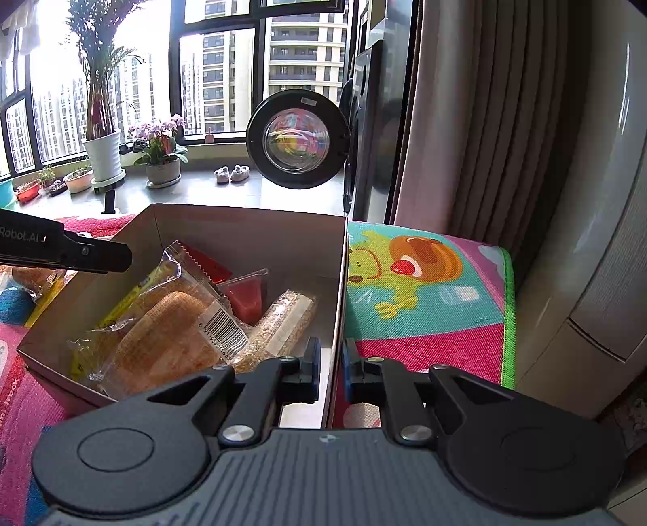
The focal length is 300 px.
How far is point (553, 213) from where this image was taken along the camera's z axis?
1.530 ft

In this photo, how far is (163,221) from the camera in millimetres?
258

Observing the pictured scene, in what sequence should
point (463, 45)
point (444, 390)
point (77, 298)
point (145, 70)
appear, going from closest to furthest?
1. point (444, 390)
2. point (77, 298)
3. point (463, 45)
4. point (145, 70)

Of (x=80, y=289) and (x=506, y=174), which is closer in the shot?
(x=80, y=289)

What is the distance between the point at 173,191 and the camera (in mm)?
1780

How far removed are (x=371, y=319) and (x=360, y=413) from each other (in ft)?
0.282

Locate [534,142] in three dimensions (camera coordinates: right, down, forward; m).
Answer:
(0.337, -0.216, 0.376)

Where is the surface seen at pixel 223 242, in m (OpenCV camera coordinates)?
(-0.097, -0.030, 0.268)

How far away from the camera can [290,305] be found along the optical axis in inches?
8.74

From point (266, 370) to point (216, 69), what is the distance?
244.2 centimetres

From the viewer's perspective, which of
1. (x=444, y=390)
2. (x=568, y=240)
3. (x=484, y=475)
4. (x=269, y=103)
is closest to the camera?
(x=484, y=475)

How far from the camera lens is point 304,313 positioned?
22.3cm

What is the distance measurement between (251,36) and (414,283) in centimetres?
225.8

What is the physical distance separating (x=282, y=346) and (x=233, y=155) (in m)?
2.199

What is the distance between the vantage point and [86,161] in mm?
1941

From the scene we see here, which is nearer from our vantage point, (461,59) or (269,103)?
(461,59)

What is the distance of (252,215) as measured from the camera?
0.253m

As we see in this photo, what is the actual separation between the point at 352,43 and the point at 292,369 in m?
2.238

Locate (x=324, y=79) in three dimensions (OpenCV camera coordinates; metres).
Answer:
(-0.032, -1.430, 1.891)

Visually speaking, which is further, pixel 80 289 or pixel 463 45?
pixel 463 45

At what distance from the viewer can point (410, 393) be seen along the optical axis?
0.073 meters

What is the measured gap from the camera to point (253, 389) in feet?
0.244

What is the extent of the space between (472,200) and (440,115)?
5.86 inches
